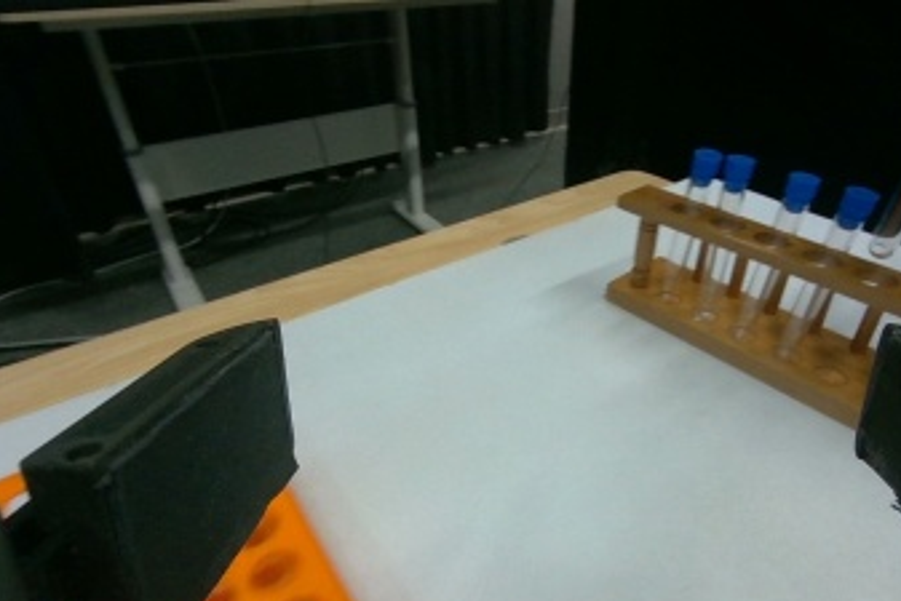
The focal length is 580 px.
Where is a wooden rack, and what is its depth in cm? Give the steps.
Pixel: (824, 372)
Opposite edges: (788, 392), (837, 251)
Size in the image = sqrt((837 - 788)**2 + (392 - 251)**2) = 149 px
Actual size ~ 9.0 cm
Depth = focal length * actual size / size in the image = 580 * 9.0 / 149 = 35.0 cm
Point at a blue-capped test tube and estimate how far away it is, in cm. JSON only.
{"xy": [859, 198], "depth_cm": 30.2}
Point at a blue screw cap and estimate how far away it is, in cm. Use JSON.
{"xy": [704, 158], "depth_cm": 35.2}
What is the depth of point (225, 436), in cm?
7.3
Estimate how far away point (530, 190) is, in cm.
223.1
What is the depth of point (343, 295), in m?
0.489
